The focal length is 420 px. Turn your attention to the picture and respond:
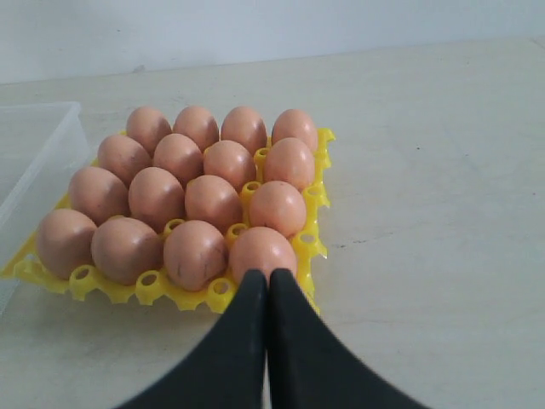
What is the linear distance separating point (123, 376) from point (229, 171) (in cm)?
16.2

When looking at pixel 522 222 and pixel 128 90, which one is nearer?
pixel 522 222

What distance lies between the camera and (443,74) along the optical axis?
56.7 centimetres

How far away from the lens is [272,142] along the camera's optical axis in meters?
0.387

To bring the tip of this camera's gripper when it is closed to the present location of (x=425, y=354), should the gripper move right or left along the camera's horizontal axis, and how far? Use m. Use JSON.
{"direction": "right", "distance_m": 0.098}

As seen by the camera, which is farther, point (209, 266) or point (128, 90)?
point (128, 90)

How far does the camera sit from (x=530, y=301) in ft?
0.954

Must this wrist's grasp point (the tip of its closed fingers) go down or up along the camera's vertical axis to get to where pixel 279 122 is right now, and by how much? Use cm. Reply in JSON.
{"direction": "up", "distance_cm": 9.1}

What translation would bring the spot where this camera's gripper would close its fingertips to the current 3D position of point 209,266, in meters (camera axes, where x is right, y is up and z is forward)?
(-0.039, -0.019, 0.153)

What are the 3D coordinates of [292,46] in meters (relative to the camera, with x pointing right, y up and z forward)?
(0.032, 0.216, 0.644)

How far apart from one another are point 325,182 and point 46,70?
0.508 m

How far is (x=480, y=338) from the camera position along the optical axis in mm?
273

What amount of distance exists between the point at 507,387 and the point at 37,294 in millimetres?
337

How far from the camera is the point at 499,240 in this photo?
334 millimetres

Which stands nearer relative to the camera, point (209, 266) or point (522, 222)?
point (209, 266)

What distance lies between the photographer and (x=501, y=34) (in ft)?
2.103

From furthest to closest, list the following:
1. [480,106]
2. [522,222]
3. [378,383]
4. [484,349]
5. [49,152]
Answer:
[480,106] → [49,152] → [522,222] → [484,349] → [378,383]

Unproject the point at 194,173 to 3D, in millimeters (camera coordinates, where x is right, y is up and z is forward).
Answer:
(-65, 12, 357)

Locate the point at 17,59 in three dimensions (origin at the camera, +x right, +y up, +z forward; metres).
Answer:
(-0.389, 0.197, 0.649)

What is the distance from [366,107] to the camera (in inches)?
20.28

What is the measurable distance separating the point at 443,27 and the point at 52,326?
0.627 m

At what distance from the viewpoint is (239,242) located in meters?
0.268

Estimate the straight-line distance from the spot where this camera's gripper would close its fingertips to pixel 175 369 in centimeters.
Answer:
5.1

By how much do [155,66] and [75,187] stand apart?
38.5 centimetres

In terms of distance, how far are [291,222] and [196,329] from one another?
101mm

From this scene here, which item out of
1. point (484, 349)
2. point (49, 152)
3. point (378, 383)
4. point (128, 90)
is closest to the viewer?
point (378, 383)

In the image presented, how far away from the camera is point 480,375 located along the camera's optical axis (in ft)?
0.836
